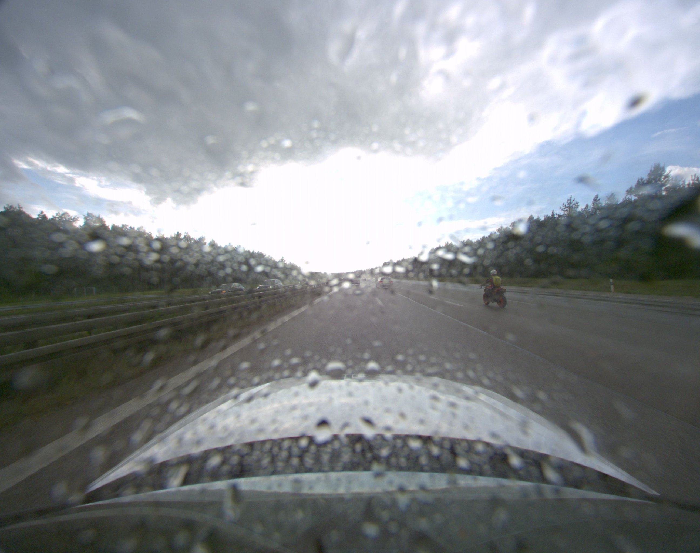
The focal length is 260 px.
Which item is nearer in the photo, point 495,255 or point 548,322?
point 548,322

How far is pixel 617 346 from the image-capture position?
518cm

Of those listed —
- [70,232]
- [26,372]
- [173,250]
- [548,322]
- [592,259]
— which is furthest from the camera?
[173,250]

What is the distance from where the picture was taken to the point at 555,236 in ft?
134

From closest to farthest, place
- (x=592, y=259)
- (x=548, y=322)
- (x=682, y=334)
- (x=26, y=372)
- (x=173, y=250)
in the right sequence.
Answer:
1. (x=26, y=372)
2. (x=682, y=334)
3. (x=548, y=322)
4. (x=592, y=259)
5. (x=173, y=250)

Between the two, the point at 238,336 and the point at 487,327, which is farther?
the point at 487,327

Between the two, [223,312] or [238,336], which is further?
[223,312]

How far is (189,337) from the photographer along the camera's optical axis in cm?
629

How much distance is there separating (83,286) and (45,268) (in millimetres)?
7059

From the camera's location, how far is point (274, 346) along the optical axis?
18.8 feet

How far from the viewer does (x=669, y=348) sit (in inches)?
200

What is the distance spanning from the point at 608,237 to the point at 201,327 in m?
49.0

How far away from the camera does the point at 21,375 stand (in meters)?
3.22

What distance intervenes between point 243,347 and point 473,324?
21.3 ft

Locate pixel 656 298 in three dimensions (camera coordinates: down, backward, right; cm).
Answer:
(129, -1433, 1647)

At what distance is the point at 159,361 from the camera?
4.69 m

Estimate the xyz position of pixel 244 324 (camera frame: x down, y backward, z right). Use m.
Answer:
(1.51, -8.10, -3.41)

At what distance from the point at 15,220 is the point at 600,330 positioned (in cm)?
7273

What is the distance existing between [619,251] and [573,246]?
14.9ft

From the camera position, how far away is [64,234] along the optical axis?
46.2 meters

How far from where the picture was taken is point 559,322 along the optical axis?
7920mm

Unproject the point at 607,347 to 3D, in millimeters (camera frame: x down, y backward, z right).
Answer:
(1428, -5223, 5031)

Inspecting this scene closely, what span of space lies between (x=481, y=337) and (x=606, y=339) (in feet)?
8.58
